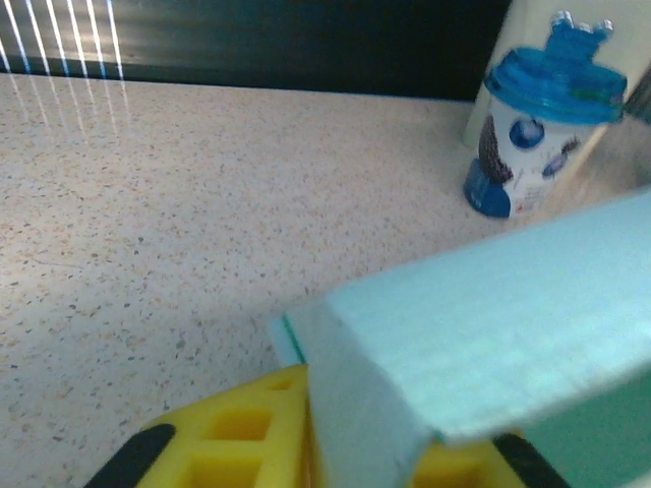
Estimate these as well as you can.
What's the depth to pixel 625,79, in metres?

0.274 metres

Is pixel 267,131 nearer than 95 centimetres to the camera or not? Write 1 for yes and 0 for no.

1

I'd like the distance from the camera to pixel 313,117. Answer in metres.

0.425 metres

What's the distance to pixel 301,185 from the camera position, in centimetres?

31.8 centimetres

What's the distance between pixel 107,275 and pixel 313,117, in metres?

0.278 metres

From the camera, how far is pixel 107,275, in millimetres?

219 millimetres

